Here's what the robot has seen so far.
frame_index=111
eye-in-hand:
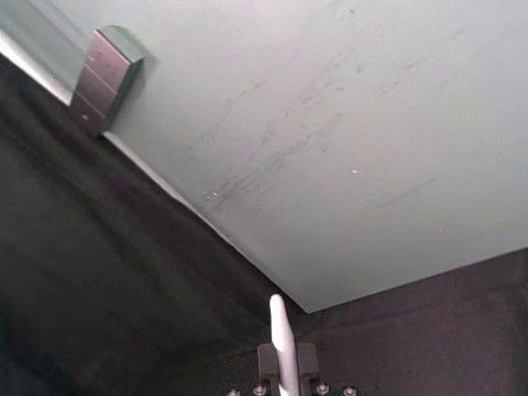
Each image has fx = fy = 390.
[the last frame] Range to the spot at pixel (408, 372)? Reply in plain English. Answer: Along the camera's viewing axis, the spot at pixel (408, 372) is 33.2 centimetres out.
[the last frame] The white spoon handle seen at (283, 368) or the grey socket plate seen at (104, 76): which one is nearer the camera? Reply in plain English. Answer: The nearer to the camera, of the white spoon handle seen at (283, 368) and the grey socket plate seen at (104, 76), is the white spoon handle.
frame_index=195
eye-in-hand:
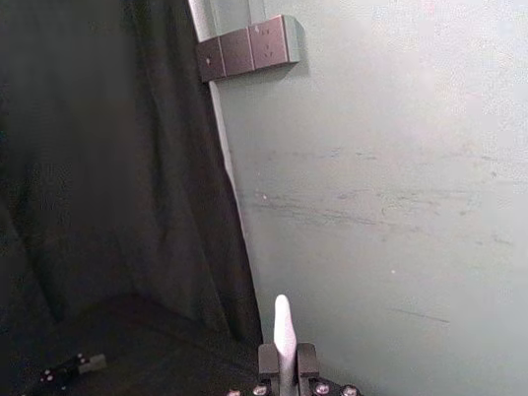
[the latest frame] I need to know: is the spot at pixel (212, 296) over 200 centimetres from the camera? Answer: No
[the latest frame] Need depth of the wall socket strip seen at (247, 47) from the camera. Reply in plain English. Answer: Looking through the camera, the wall socket strip seen at (247, 47) is about 81.4 centimetres away.
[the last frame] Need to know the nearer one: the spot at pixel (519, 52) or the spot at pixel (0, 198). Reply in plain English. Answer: The spot at pixel (519, 52) and the spot at pixel (0, 198) differ in depth, and the closer of them is the spot at pixel (519, 52).
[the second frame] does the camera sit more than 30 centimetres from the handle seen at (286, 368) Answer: No
